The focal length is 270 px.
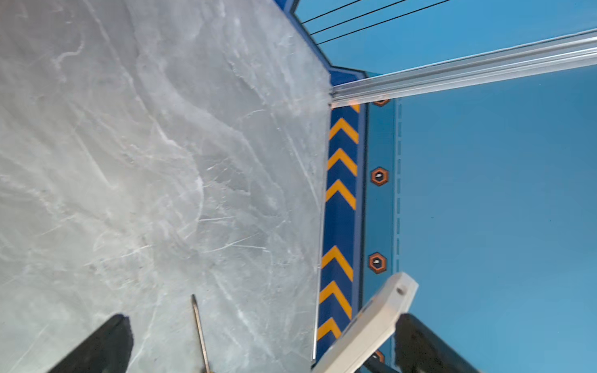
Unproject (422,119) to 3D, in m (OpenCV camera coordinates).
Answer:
(0.291, -0.153, 0.689)

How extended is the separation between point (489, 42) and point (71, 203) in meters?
0.74

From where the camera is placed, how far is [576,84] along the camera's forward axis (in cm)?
57.5

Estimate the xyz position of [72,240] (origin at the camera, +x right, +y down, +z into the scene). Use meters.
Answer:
(-0.192, 0.043, 0.208)

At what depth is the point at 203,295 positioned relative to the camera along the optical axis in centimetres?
33.8

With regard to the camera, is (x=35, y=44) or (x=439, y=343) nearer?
(x=439, y=343)

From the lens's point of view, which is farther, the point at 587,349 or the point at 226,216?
the point at 587,349

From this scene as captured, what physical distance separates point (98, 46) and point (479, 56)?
70.3 cm

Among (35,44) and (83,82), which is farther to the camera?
(83,82)

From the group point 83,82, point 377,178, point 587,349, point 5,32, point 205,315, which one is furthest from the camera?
point 377,178

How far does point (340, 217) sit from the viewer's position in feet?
2.44

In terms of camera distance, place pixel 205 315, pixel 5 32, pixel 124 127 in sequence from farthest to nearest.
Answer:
pixel 205 315, pixel 124 127, pixel 5 32

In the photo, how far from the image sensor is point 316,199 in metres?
0.63

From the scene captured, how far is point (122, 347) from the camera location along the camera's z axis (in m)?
0.08

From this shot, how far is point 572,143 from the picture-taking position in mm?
564

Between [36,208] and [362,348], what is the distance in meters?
0.26

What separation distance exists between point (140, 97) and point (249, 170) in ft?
0.62

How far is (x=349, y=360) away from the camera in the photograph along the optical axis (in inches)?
7.74

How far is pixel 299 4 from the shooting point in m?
0.49

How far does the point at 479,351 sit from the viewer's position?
0.58 metres

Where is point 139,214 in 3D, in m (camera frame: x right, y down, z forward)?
(-0.164, 0.027, 0.261)

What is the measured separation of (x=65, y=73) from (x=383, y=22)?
0.53 metres

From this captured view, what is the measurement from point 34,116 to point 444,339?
73.2 centimetres
